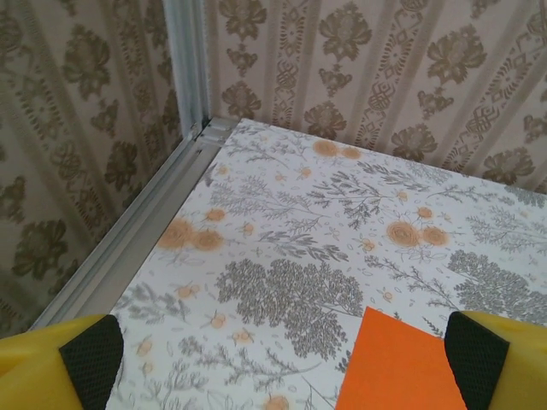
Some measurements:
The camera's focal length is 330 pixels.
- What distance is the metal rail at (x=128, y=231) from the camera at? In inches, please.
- 16 in
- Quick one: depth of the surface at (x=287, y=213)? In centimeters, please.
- 43 cm
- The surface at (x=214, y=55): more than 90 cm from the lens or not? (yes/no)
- No
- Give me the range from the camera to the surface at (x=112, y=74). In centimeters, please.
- 37 cm
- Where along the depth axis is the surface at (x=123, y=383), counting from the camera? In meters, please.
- 0.28 m
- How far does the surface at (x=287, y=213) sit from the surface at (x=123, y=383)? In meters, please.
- 0.25 m
